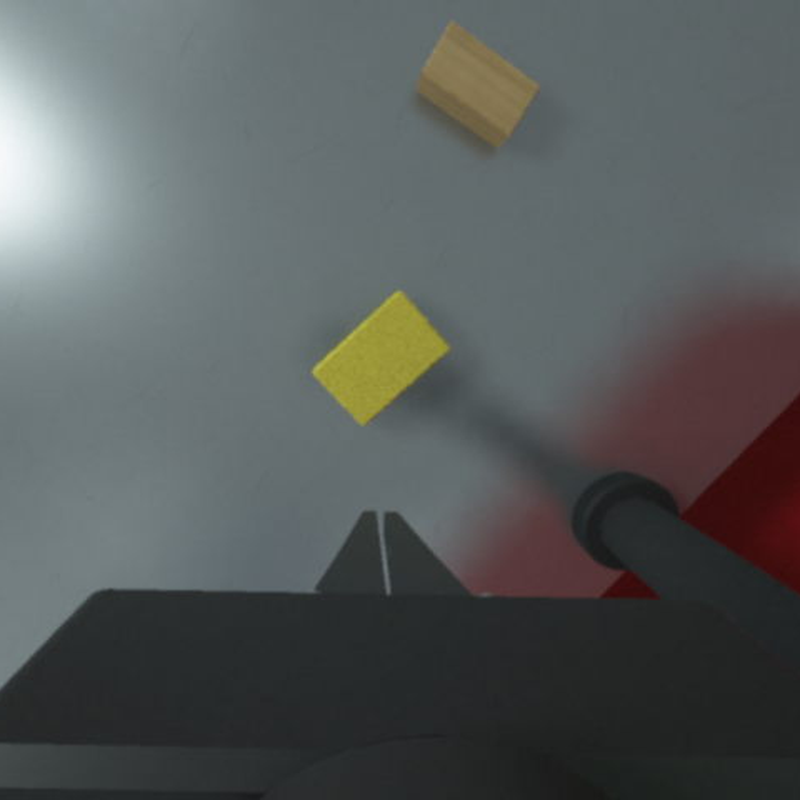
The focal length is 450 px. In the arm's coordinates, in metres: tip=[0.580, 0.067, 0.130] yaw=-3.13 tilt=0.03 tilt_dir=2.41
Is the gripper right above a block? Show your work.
Block: pixel (475, 85)
Where the gripper would land: (359, 400)
Gap right in the image: about 0.080 m
Gap up in the image: about 0.231 m
Image right, in the arm's axes = (cos(yaw), sin(yaw)) = (cos(-3.13), sin(-3.13)) = (-1.000, -0.012)
Image up, in the arm's axes = (-sin(yaw), cos(yaw)) = (0.012, -1.000)
Move = gap right * image right + gap up * image up = 0.080 * (-1.000, -0.012) + 0.231 * (0.012, -1.000) = (-0.077, -0.232) m
Target = tip + move = (0.580, 0.067) + (-0.077, -0.232) = (0.503, -0.165) m
Length of the move = sqrt((-0.077)^2 + (-0.232)^2) = 0.244 m
Lined up (within 0.02 m)? 0.244 >= 0.02, so no
